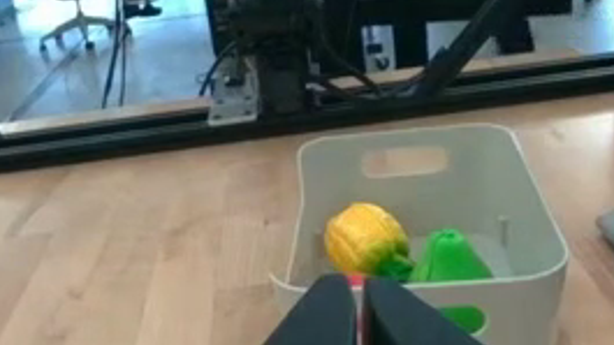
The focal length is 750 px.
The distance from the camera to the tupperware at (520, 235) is 17.6 inches.
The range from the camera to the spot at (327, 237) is 18.8 inches.
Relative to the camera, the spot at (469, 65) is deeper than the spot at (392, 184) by 12.8 inches.
